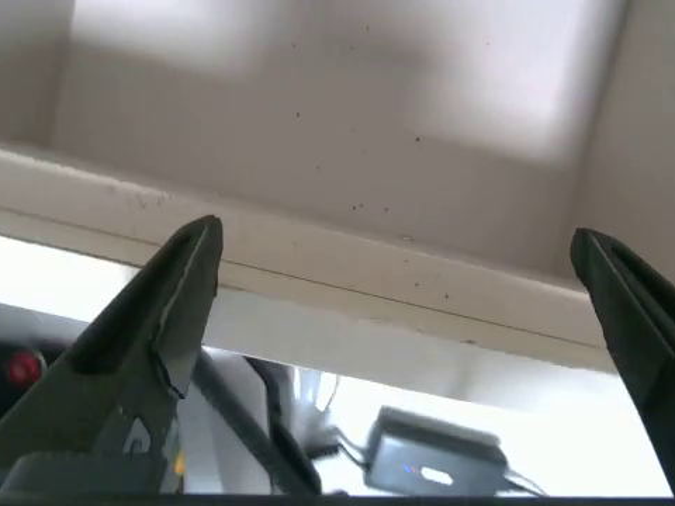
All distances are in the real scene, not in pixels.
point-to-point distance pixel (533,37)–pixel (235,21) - 7.2 inches
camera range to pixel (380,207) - 11.6 inches
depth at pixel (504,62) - 11.1 inches
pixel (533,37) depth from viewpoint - 11.0 inches
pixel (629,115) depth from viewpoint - 9.8 inches
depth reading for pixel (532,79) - 11.1 inches
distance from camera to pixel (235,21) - 11.0 inches
